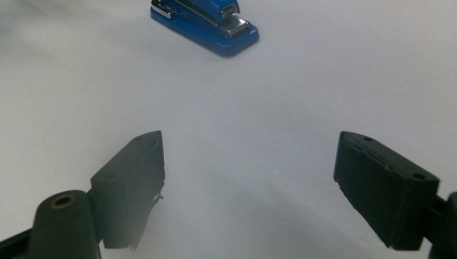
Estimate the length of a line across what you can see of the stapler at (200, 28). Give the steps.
Real size ≈ 9.4 cm
Edges: (169, 28), (257, 28)
Apparent size = 257 - 169 = 88 px
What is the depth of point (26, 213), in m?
0.137
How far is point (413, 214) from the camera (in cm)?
6.5
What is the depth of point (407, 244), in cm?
6.7
